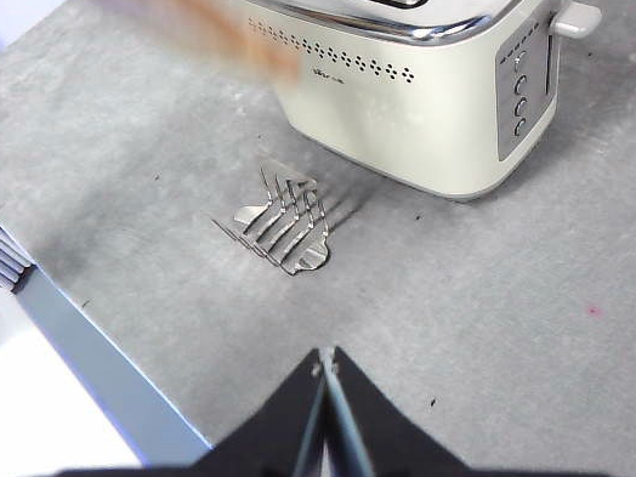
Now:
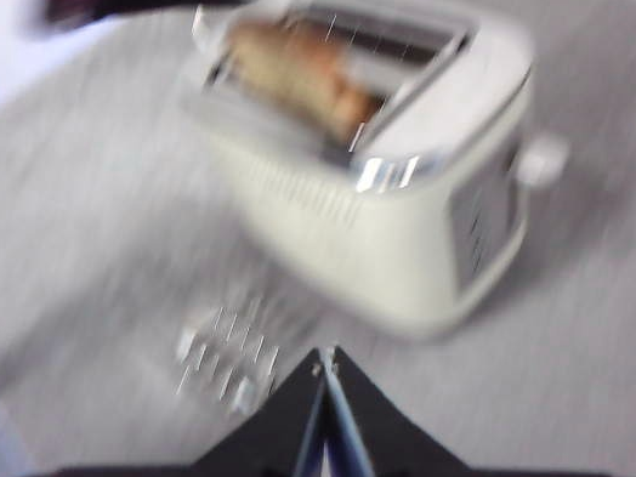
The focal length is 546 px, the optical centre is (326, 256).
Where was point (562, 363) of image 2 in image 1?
[594, 215]
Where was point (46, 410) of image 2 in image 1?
[121, 293]
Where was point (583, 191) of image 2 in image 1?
[608, 68]
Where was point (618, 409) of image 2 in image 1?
out of view
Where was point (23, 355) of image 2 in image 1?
[91, 250]
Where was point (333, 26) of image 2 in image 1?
out of view
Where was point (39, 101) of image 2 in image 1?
[65, 28]
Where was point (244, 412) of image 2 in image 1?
[304, 279]
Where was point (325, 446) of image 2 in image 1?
on the gripper
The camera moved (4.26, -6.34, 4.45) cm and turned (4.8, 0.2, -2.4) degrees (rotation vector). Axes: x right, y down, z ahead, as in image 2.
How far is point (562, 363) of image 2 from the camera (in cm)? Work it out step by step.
Same point in image 1: (594, 215)
Lens distortion: small
Without the rotation = (594, 215) rotated by (-4.8, -0.2, 2.4) degrees = (592, 272)
Disparity in y = 272 - 363 = -91 px
Pixels from centre = 272 - 256 = 16 px
Depth = (focal length * move down - pixels from centre * move ahead) / disparity = (546 * (-6.34) - 16 * 4.45) / (-91) = (-3461.64 - 71.2) / (-91) = -3532.84 / (-91) = 38.8 cm
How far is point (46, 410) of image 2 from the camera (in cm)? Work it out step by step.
Same point in image 1: (121, 293)
Lens distortion: small
Without the rotation = (121, 293) rotated by (-4.8, -0.2, 2.4) degrees = (115, 331)
Disparity in y = 331 - 410 = -79 px
Pixels from centre = 331 - 256 = 75 px
Depth = (focal length * move down - pixels from centre * move ahead) / disparity = (546 * (-6.34) - 75 * 4.45) / (-79) = (-3461.64 - 333.75) / (-79) = -3795.39 / (-79) = 48.0 cm
